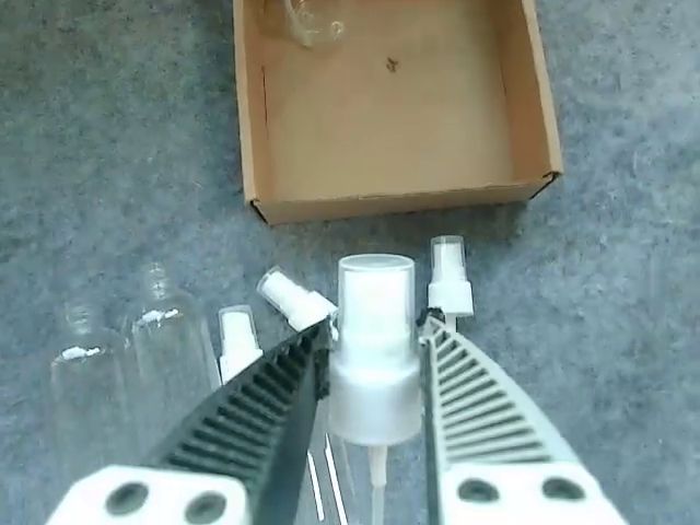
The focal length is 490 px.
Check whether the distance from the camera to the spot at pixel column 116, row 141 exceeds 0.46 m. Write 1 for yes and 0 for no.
0

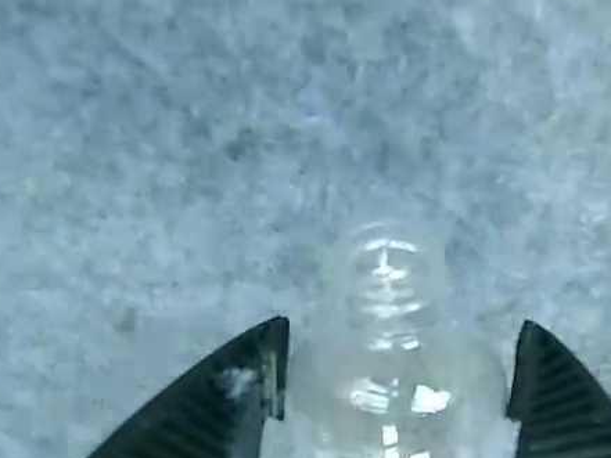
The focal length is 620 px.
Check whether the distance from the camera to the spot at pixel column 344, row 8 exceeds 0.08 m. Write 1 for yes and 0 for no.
1

